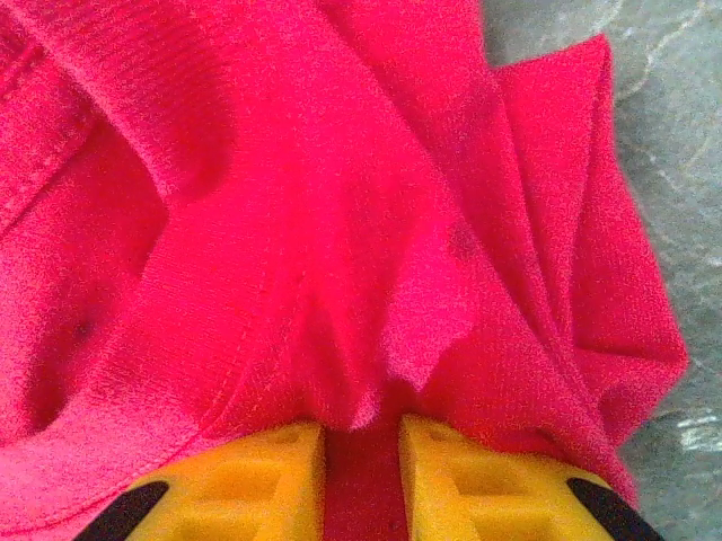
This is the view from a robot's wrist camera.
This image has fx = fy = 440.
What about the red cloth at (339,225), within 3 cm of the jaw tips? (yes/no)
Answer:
No
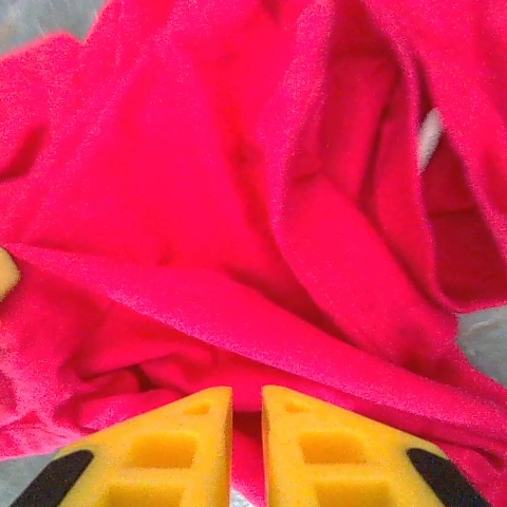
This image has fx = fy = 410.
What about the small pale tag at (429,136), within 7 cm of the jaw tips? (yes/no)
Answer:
No
